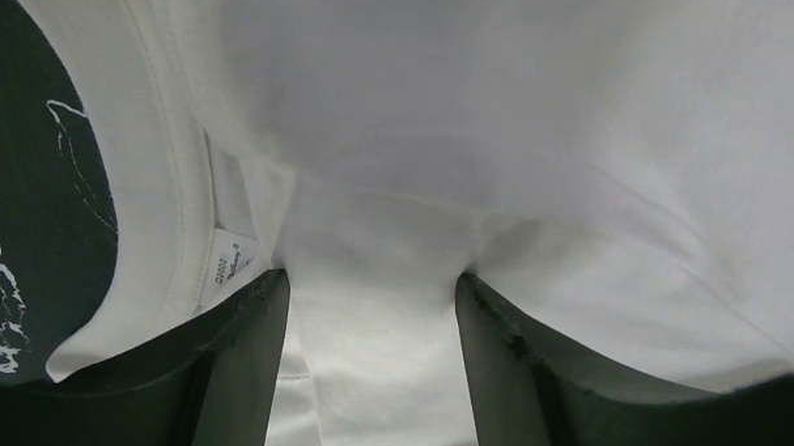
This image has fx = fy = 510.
If the neck label at (232, 238) is your reference, is the collar at (153, 162) up or down in this image?
up
In this image, should the gripper shift left or right to widen the gap between itself and the neck label at (232, 238)?
right
Quick check: is the collar at (153, 162) left or right of the hand in the frame?
left
Is the gripper's fingertip position past the neck label at (232, 238) after moving 3 cm forward? Return a boolean.
True
